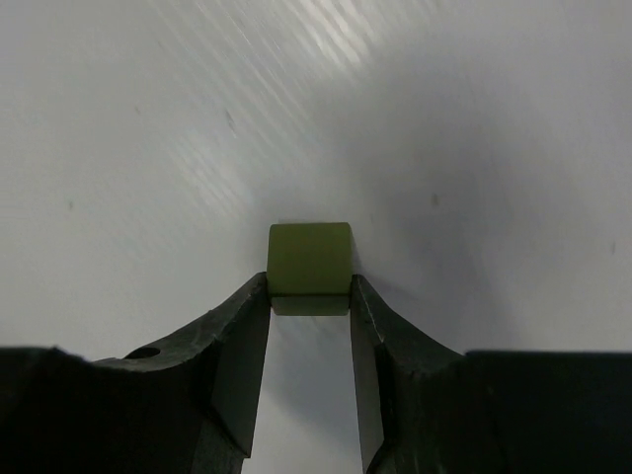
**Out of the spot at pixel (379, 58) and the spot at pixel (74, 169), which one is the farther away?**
The spot at pixel (74, 169) is the more distant one.

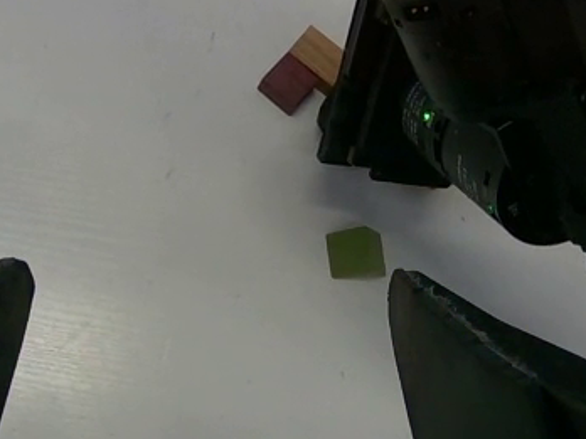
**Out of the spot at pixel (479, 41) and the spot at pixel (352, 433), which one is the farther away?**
The spot at pixel (352, 433) is the more distant one.

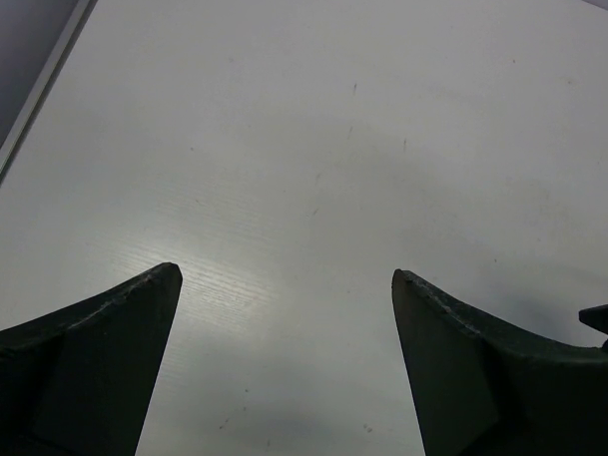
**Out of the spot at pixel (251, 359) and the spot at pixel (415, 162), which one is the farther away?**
The spot at pixel (415, 162) is the more distant one.

